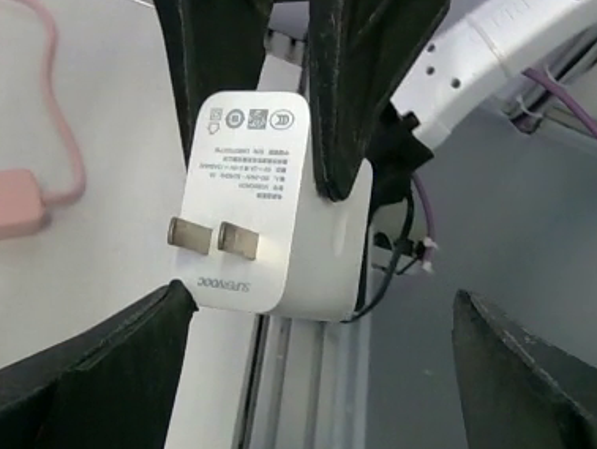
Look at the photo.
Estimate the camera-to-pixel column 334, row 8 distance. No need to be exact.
14 cm.
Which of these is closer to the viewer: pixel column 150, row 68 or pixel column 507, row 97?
Pixel column 150, row 68.
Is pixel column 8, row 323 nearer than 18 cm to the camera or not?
No.
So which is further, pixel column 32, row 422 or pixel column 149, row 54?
Pixel column 149, row 54.
